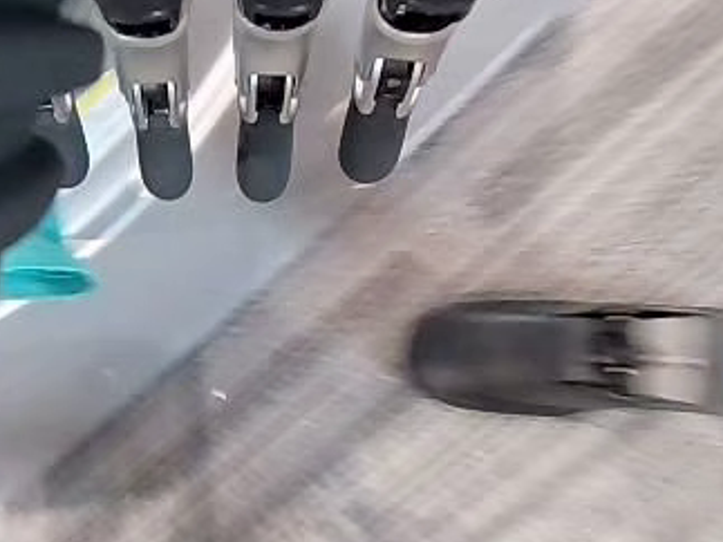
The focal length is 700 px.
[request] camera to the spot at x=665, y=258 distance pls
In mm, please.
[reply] The camera is 493 mm from the spot at x=665, y=258.
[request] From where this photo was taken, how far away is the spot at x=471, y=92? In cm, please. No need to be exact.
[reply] Roughly 55 cm from the viewpoint.
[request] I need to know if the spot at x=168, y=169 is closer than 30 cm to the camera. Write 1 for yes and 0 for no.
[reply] 1
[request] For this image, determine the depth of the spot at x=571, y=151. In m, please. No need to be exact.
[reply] It's roughly 0.52 m from the lens.
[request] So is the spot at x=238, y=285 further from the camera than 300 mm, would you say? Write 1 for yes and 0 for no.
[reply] 1
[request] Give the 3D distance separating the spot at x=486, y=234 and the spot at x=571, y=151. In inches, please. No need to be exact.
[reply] 3 in or so.
